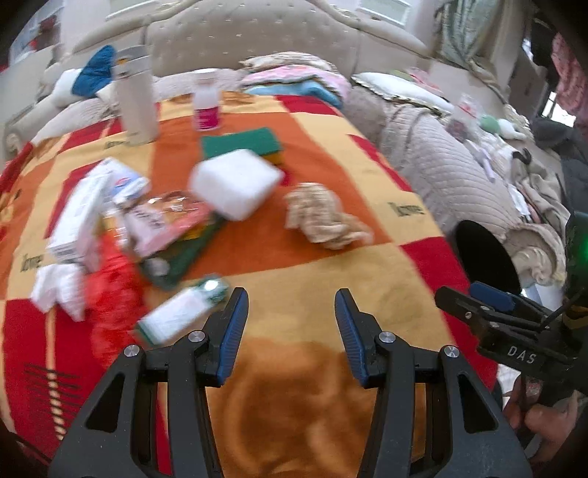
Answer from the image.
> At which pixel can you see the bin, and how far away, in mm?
x=485, y=254, 337 millimetres
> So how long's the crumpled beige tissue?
97 millimetres end to end.
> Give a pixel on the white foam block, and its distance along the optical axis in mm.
x=235, y=184, 177 millimetres
